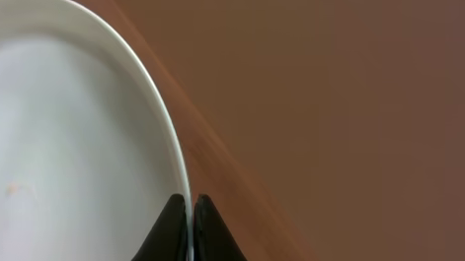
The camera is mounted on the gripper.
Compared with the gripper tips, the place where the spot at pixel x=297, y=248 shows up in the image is lower.
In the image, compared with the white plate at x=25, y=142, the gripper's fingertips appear lower.
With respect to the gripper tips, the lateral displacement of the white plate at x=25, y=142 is 0.074m to the left.
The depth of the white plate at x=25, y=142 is 0.143m.
